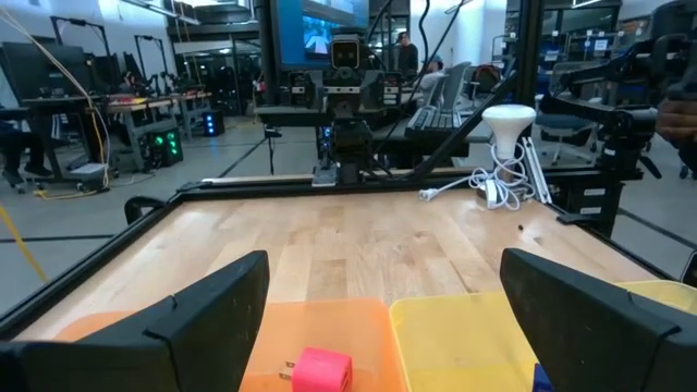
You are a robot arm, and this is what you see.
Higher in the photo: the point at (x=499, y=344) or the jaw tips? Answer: In the photo, the jaw tips appear higher than the point at (x=499, y=344).
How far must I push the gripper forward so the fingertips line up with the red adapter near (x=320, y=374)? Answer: 10.5 centimeters more.
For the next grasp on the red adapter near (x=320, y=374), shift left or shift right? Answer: Left.
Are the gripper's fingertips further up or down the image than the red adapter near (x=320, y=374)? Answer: The gripper's fingertips are further up in the image.
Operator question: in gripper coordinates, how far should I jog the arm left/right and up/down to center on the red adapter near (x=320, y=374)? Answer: It's 3.3 centimeters left and 15.6 centimeters down.
